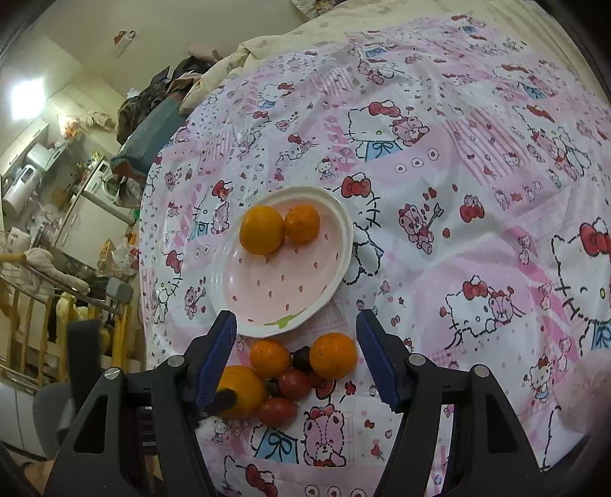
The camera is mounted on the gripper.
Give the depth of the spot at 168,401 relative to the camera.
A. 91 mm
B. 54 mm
B

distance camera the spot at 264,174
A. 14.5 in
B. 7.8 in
A

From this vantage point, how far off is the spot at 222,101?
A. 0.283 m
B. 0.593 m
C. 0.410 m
B

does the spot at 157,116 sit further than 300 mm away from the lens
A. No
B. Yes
B

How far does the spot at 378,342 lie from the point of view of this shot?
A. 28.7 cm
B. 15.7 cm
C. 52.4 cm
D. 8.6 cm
D

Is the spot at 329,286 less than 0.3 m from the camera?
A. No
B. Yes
B

